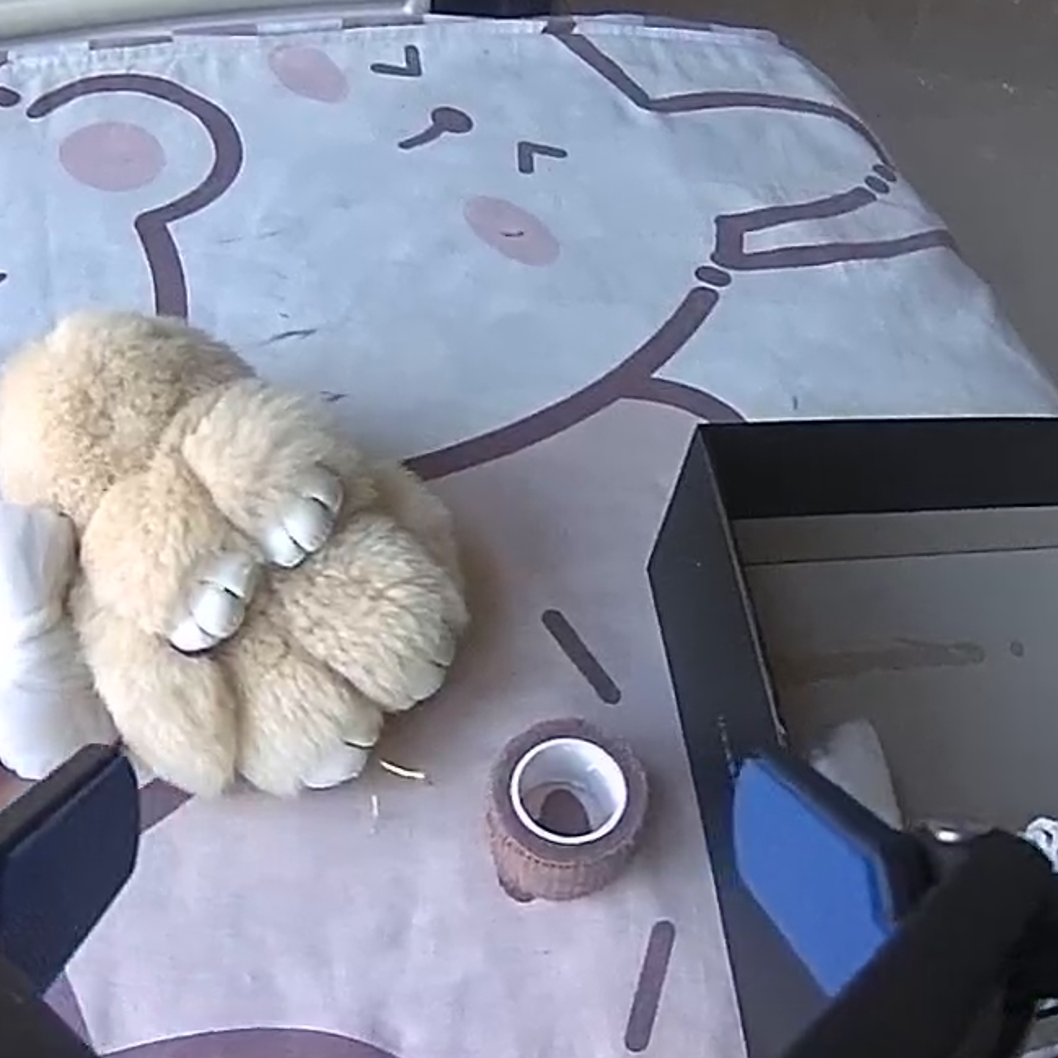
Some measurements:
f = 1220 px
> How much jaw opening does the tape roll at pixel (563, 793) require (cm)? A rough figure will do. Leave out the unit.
4
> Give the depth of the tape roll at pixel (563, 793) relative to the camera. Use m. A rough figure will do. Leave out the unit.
0.33
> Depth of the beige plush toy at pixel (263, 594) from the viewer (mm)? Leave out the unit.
312
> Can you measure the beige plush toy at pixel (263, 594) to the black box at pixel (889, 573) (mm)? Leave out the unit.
208
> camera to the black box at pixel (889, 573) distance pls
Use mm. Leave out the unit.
384
